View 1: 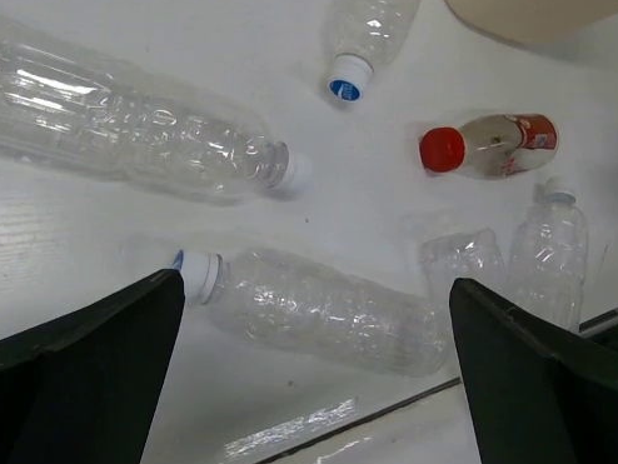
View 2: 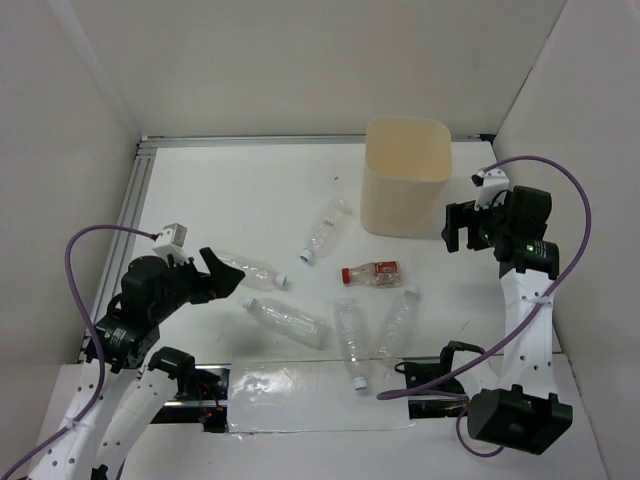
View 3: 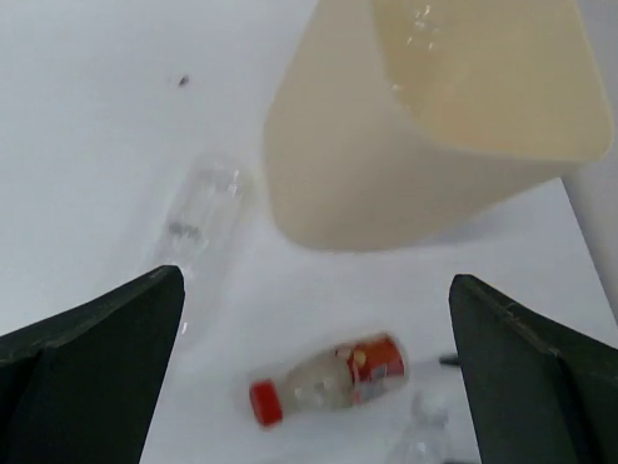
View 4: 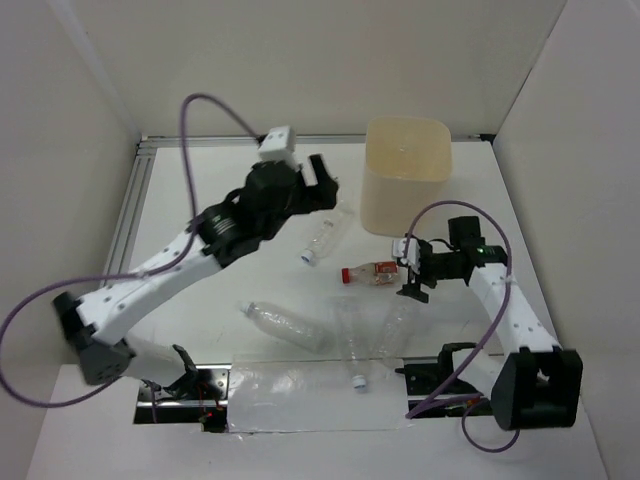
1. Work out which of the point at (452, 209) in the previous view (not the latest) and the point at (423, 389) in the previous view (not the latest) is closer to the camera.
The nearer to the camera, of the point at (452, 209) in the previous view (not the latest) and the point at (423, 389) in the previous view (not the latest), is the point at (452, 209) in the previous view (not the latest).
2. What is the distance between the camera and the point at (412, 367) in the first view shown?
From where the picture was taken, the point at (412, 367) in the first view shown is about 419 millimeters away.
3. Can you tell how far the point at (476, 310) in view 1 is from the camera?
The z-distance from the camera to the point at (476, 310) in view 1 is 118 millimeters.
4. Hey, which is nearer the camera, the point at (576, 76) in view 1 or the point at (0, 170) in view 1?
Of the point at (576, 76) in view 1 and the point at (0, 170) in view 1, the camera is closer to the point at (0, 170) in view 1.
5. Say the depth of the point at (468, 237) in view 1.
The point at (468, 237) in view 1 appears at a camera distance of 471 millimeters.
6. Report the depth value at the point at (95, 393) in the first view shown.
From where the picture was taken, the point at (95, 393) in the first view shown is about 99 millimeters away.
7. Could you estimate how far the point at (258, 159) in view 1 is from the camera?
As far as I can tell, the point at (258, 159) in view 1 is 363 millimeters from the camera.
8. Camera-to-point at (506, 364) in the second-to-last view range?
The scene depth at the point at (506, 364) in the second-to-last view is 100 millimeters.
